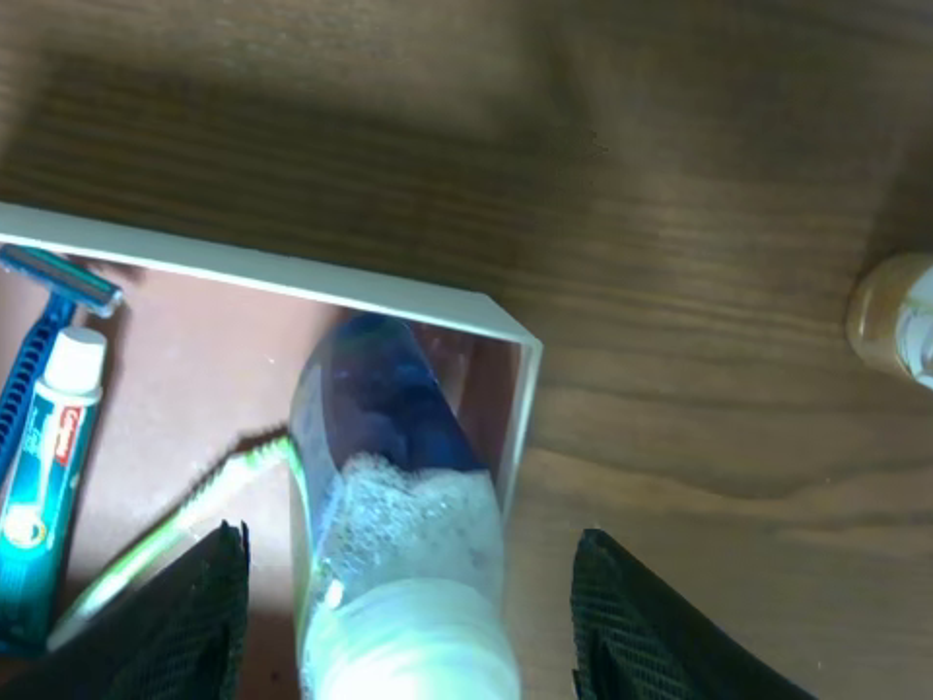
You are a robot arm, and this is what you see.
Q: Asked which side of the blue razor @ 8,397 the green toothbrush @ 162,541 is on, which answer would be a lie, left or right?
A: Left
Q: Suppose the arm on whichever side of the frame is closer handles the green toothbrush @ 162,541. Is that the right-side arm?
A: No
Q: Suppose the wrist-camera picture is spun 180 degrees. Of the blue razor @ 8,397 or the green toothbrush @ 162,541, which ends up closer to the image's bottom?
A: The blue razor
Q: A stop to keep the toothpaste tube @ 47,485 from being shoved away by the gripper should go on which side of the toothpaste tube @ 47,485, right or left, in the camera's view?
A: Left
